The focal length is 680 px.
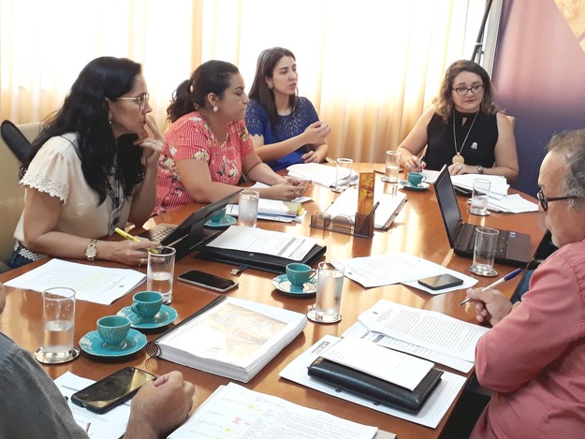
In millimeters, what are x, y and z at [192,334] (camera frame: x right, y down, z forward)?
(-221, 254, 1523)

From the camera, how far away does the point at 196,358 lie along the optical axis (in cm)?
142

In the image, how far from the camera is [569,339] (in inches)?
53.7

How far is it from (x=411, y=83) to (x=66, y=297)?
3.97 meters

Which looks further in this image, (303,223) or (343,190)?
(343,190)

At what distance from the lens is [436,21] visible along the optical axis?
4.88 metres

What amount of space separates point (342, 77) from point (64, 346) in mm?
3571

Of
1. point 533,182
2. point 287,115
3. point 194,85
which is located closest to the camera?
point 194,85

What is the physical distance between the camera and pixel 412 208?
9.50 ft

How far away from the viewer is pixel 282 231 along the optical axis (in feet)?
7.98

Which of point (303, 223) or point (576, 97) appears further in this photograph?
point (576, 97)

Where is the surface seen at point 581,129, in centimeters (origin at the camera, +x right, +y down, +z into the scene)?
(68, -21, 156)

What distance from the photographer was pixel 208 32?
4114 mm

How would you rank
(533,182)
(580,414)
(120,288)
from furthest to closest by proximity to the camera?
(533,182), (120,288), (580,414)

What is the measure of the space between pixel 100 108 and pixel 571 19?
3.51 metres

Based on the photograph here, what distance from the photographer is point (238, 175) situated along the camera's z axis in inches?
125

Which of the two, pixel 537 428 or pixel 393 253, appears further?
pixel 393 253

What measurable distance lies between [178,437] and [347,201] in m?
1.68

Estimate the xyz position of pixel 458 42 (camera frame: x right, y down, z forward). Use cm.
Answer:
(126, -134, 502)

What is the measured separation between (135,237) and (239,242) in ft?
1.12

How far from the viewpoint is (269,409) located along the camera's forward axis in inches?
49.9

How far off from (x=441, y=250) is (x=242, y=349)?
3.58ft

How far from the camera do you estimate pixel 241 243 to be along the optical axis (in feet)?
7.08
